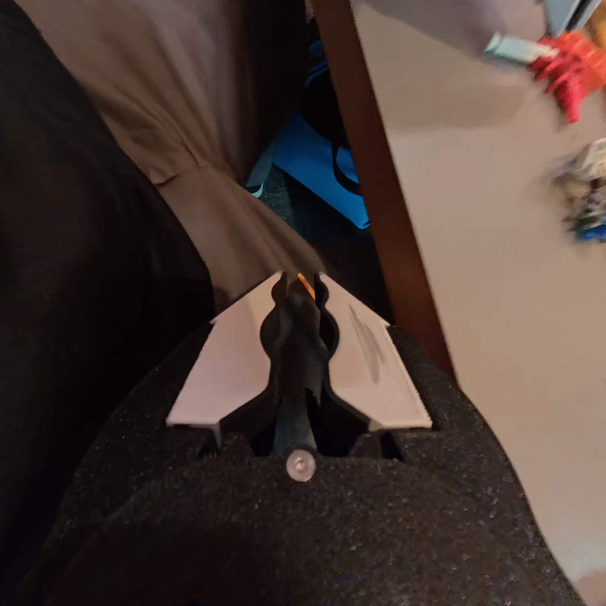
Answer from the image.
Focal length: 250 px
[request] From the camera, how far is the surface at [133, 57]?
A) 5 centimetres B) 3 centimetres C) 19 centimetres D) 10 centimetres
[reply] C
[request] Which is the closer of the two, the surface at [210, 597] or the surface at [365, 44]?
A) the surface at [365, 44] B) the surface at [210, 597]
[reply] B
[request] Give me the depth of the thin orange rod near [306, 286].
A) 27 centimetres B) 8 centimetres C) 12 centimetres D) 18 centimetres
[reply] D
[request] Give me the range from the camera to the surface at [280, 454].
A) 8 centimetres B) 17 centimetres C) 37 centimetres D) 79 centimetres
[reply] B
